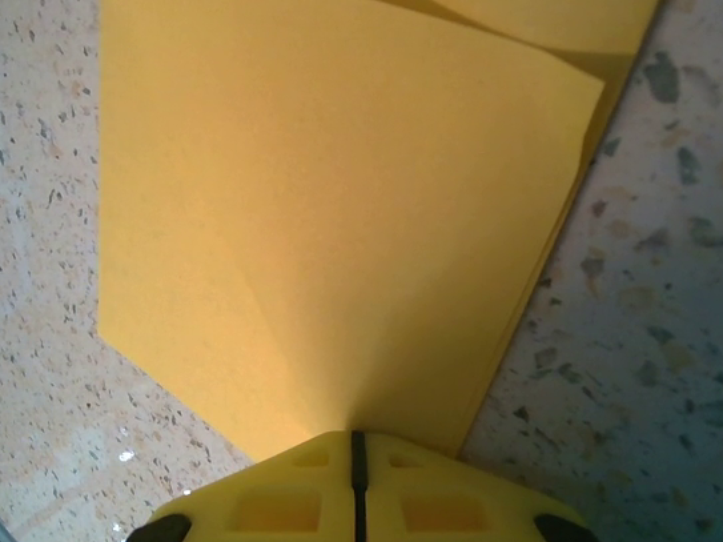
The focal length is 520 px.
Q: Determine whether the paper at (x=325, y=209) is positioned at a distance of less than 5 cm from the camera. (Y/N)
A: N
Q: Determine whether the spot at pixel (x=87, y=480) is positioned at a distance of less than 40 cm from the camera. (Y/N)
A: Y
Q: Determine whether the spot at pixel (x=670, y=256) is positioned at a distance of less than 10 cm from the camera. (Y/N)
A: Y
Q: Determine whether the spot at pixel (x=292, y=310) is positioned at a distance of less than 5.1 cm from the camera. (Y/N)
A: N
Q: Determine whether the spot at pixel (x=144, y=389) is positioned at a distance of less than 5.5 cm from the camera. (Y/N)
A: N
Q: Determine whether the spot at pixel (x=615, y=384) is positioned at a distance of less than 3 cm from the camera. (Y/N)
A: N
